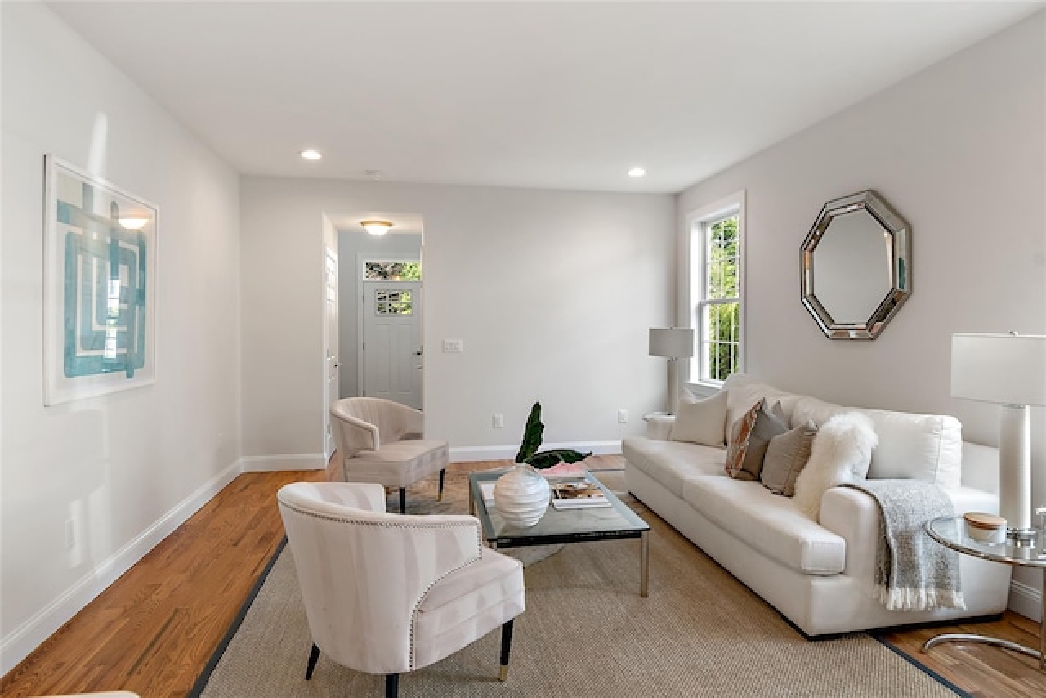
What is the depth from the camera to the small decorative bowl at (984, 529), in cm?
212.9
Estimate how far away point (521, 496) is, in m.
2.62
